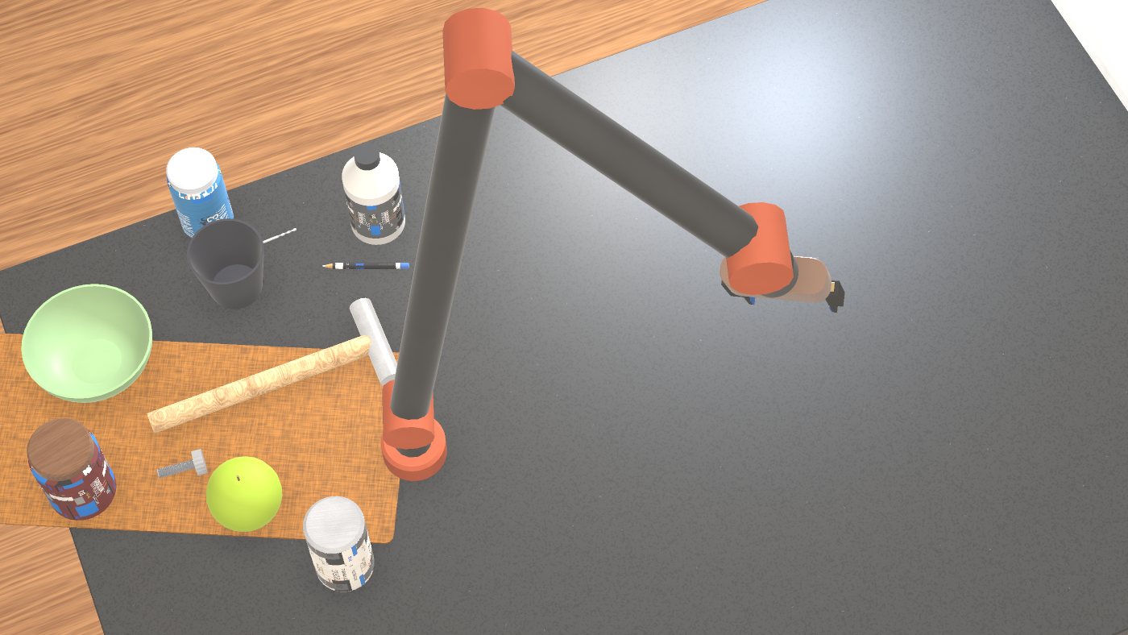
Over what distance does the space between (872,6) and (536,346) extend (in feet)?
2.20

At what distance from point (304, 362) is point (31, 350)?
318 millimetres

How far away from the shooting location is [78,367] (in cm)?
229.1

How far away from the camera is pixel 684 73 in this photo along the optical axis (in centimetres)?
250.0

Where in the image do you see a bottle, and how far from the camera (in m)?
(373, 196), 2.285 m

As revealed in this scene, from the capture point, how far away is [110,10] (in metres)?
3.34

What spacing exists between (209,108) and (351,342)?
1085mm

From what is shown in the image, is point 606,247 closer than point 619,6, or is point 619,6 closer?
point 606,247

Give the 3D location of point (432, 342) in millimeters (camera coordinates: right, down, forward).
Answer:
(-134, 26, 1964)

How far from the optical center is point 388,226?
2.35 meters

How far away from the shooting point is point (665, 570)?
7.121 ft

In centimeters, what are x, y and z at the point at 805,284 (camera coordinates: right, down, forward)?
(22.5, -3.1, 180.5)

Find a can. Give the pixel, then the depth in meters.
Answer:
[338,543], 2.054 meters

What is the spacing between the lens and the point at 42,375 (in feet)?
7.41

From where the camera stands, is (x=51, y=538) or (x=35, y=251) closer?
(x=51, y=538)

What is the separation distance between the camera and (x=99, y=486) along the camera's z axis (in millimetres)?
2157

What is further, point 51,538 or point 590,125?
point 51,538

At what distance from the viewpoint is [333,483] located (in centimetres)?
222.1

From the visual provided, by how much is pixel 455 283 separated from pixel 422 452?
368mm
